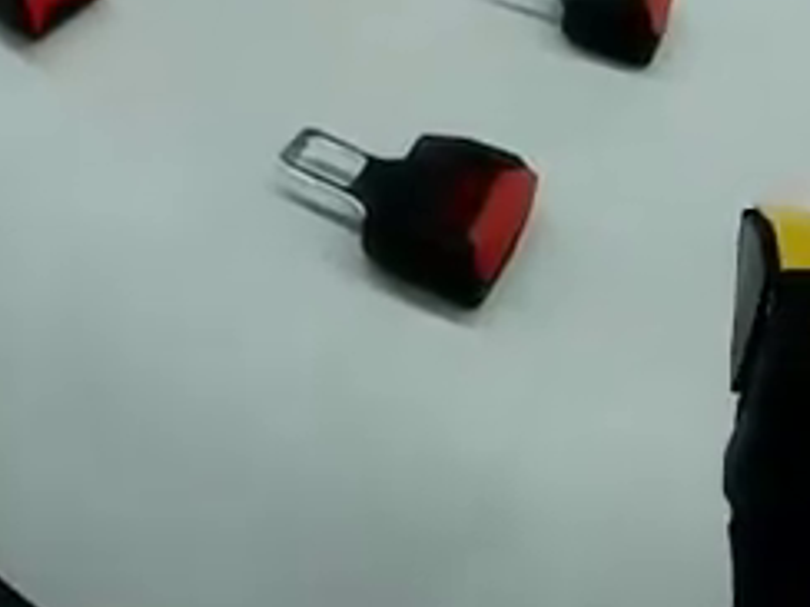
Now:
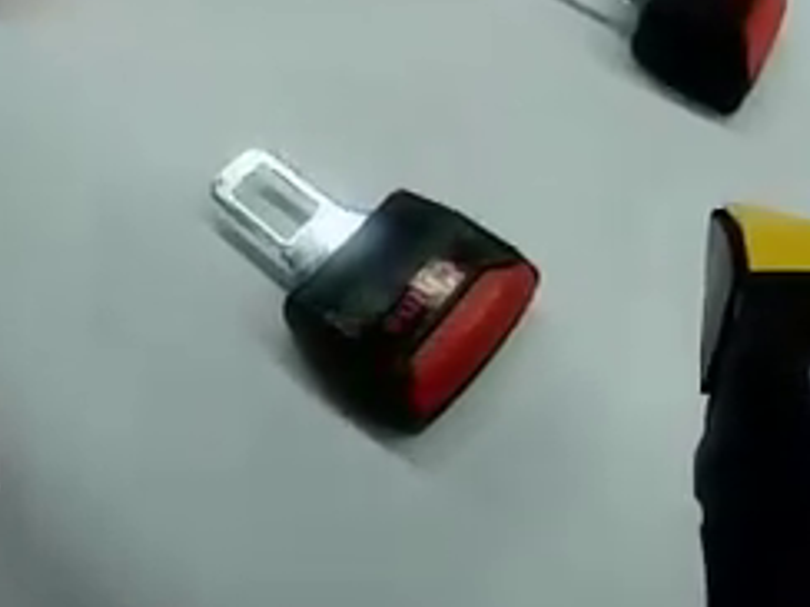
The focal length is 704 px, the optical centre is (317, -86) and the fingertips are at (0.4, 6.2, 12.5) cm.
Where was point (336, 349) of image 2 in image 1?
[404, 250]
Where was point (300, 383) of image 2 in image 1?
[373, 287]
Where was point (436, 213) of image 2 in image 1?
[456, 144]
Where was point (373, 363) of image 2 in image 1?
[437, 251]
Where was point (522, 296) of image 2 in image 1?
[530, 192]
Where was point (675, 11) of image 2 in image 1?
out of view
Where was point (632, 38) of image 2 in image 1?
[560, 22]
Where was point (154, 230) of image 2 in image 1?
[232, 204]
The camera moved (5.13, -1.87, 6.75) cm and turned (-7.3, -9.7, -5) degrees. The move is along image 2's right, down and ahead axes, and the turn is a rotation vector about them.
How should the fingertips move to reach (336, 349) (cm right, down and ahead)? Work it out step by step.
Same point in image 1: (404, 250)
Lens distortion: too large to triangulate
Estimated depth ≈ 14.2 cm
Right of the camera ≈ 0.5 cm
Down from the camera ≈ 10.2 cm
Offset = (right, down, depth) - fingertips = (0.5, 10.2, 14.2) - (0.4, 6.2, 12.5) = (0.1, 4.0, 1.7) cm
Between the fingers? no
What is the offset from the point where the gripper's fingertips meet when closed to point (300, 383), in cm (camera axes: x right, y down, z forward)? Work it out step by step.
Same point in image 1: (373, 287)
Lens distortion: too large to triangulate
Estimated depth ≈ 15.0 cm
Right of the camera ≈ -0.4 cm
Down from the camera ≈ 11.9 cm
Offset = (right, down, depth) - fingertips = (-0.4, 11.9, 15.0) - (0.4, 6.2, 12.5) = (-0.8, 5.7, 2.5) cm
Between the fingers? no
